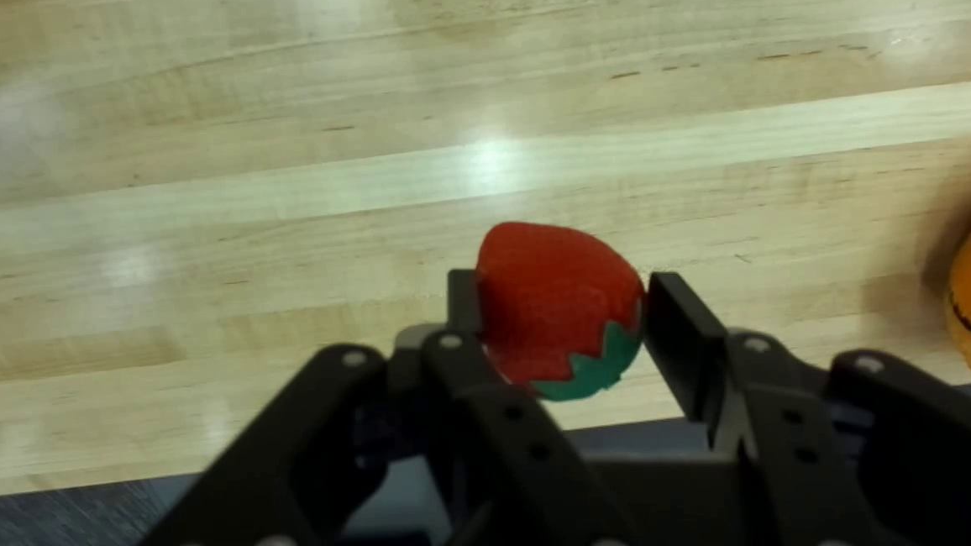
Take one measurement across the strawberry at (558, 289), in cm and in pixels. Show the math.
Real span ≈ 4.4 cm
Edge pixels: (548, 400), (565, 228)
Apparent span = sqrt((565 - 548)^2 + (400 - 228)^2) = 173 px
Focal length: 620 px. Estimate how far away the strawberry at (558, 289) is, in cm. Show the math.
Depth = focal length * real span / apparent span = 620 * 4.4 / 173 = 15.8 cm
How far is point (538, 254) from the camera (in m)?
0.155
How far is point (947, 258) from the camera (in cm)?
31.7
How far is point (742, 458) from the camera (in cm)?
9.7
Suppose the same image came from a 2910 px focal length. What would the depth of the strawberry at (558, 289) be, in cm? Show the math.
Depth = focal length * real span / apparent span = 2910 * 4.4 / 173 = 74.0 cm
